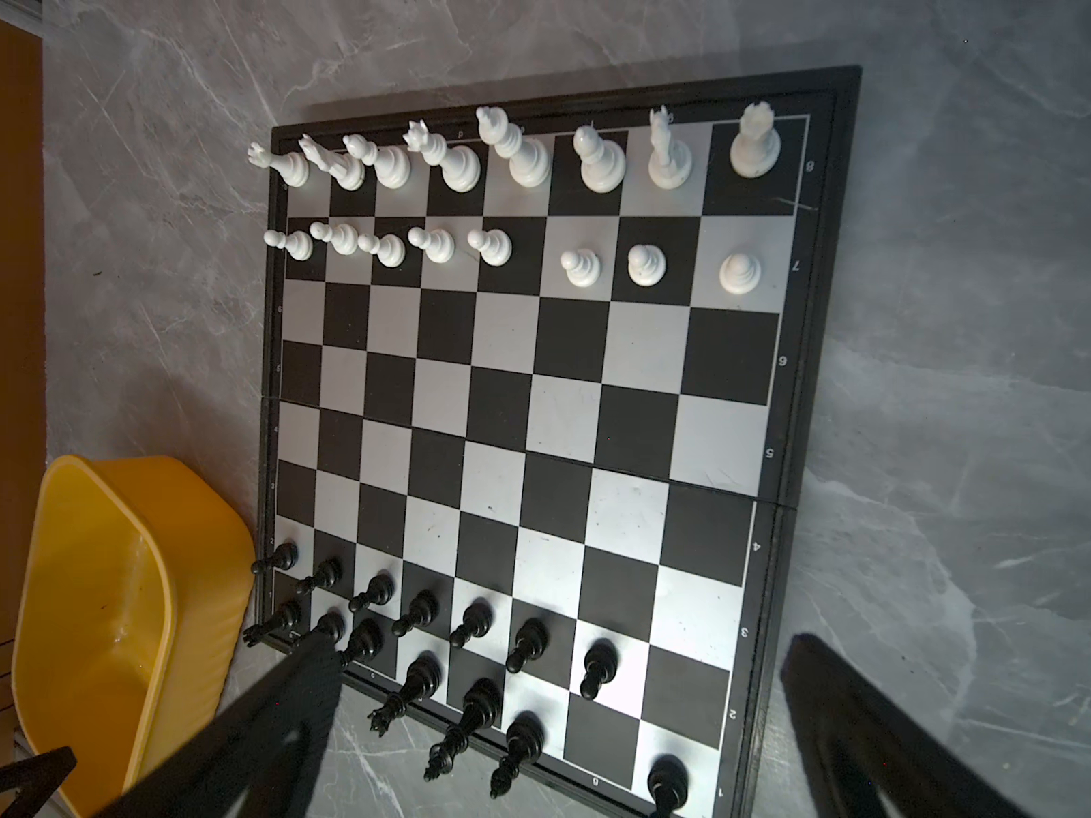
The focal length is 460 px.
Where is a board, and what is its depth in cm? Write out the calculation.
Position in the image: (558, 396)
Endpoints: (531, 774), (565, 97)
Apparent size = sqrt((565 - 531)**2 + (774 - 97)**2) = 678 px
True size ~ 31.5 cm
Distance from the camera = focal length * true size / apparent size = 460 * 31.5 / 678 = 21.4 cm
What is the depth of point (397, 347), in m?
0.258
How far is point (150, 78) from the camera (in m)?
0.366
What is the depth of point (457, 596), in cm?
25.1
